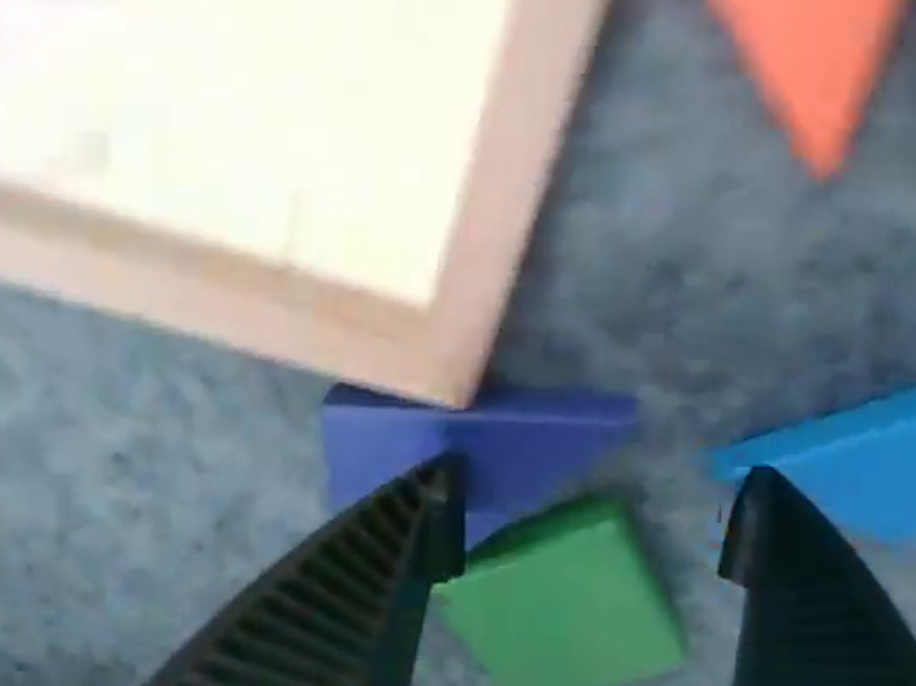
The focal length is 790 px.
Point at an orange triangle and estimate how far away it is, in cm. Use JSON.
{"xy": [804, 14], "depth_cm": 9.1}
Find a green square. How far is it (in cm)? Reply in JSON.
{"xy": [560, 600], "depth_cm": 13.7}
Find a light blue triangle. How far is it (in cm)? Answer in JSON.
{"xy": [887, 453], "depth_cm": 12.1}
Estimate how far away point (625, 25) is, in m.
0.100
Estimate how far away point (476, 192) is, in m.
0.101
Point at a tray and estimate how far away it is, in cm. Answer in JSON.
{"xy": [529, 164], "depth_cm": 9.9}
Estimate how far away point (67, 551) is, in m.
0.150
